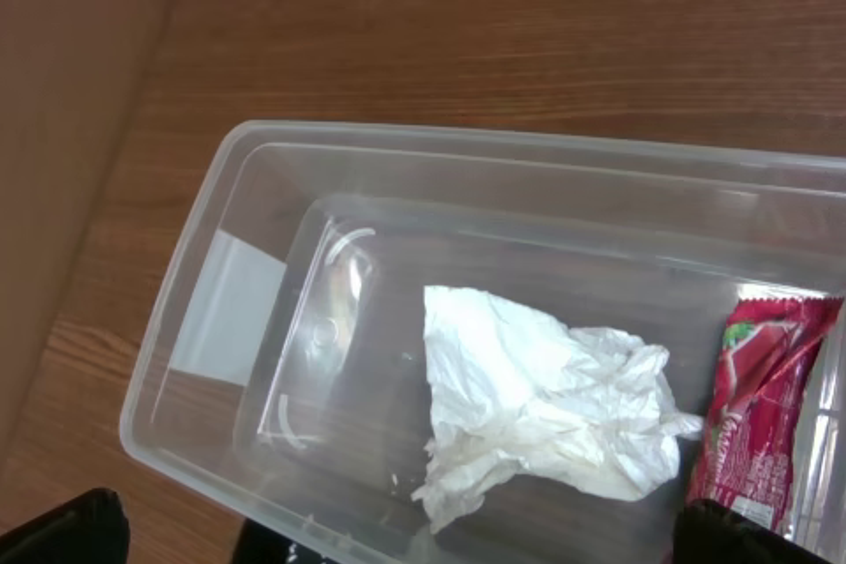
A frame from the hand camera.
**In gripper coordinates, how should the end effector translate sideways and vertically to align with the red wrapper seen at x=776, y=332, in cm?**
16.7 cm right / 4.5 cm down

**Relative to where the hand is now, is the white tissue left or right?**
right

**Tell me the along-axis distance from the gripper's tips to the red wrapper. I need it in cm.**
15.5 cm

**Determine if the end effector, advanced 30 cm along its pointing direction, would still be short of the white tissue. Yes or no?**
no

